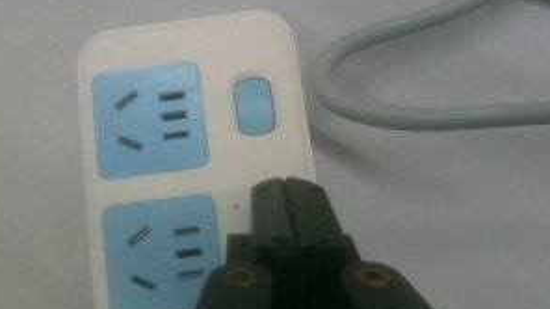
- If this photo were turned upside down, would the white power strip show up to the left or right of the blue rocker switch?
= right
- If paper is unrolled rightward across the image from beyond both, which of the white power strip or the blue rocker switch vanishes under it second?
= the blue rocker switch
